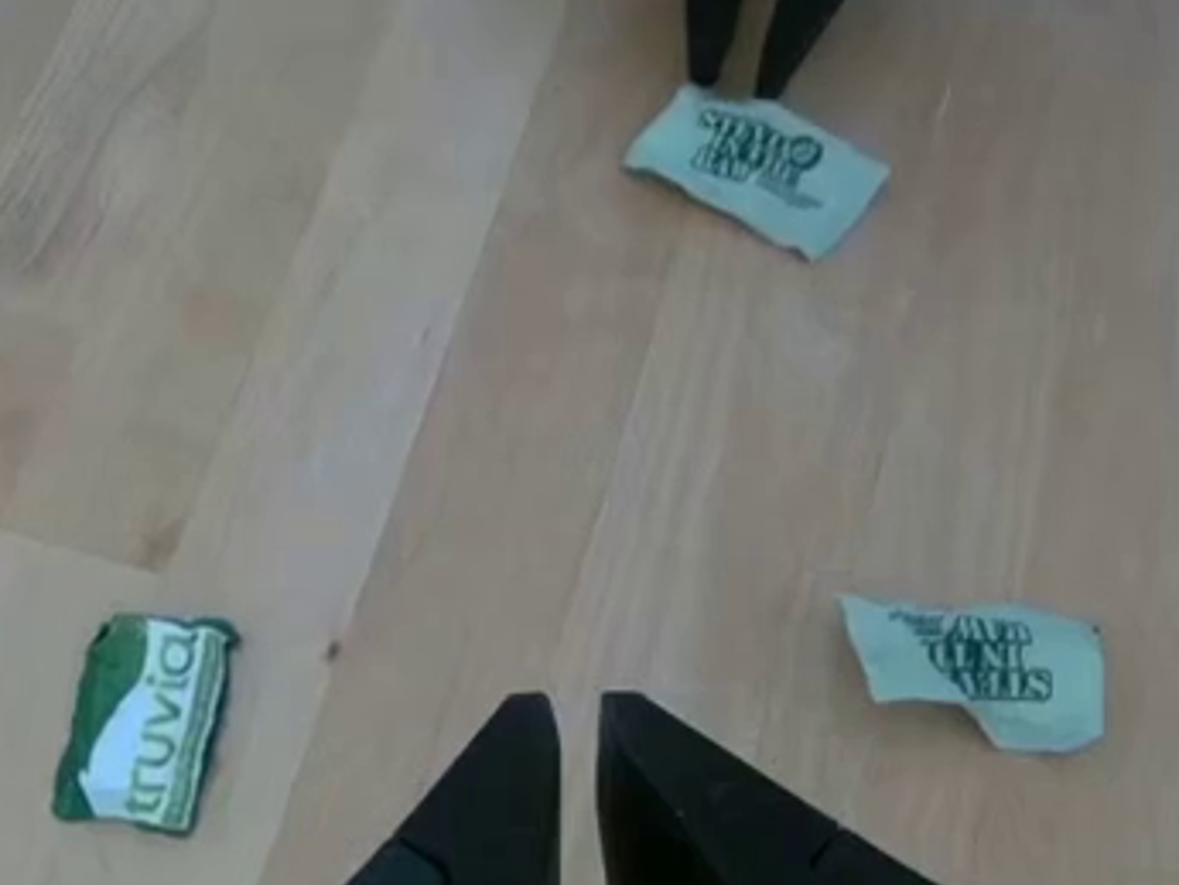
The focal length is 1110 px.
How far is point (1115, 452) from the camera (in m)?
0.243
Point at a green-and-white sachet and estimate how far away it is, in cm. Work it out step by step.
Position in the image: (145, 722)
Opposite edges: (121, 820), (172, 618)
Size in the image = sqrt((172 - 121)**2 + (820 - 618)**2) = 208 px
Actual size ~ 4.4 cm
Depth = focal length * actual size / size in the image = 1110 * 4.4 / 208 = 23.5 cm
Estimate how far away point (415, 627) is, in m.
0.246
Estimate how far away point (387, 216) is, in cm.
28.1
